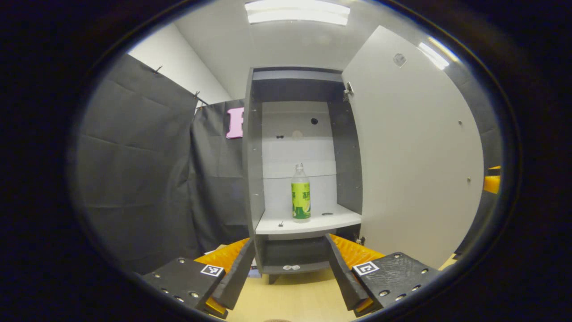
**Find the distance between the white shelf near (x=310, y=225) and the camera.**
40.2 cm

**How far back from the lens is pixel (x=251, y=229)?**
36.0 cm

**Is the distance from the camera to pixel (x=234, y=86) smaller than the distance from the camera to pixel (x=338, y=172)? Answer yes or no.**
no

**How far are pixel (x=234, y=86) and pixel (x=296, y=73) from each other?**
279.5 cm

**Pixel (x=264, y=88) vs pixel (x=326, y=118): is the first one farther from the camera? Answer yes or no.**
no

**Let me know whether pixel (x=363, y=175) is farther from the camera than 30 cm. Answer yes or no.**
yes

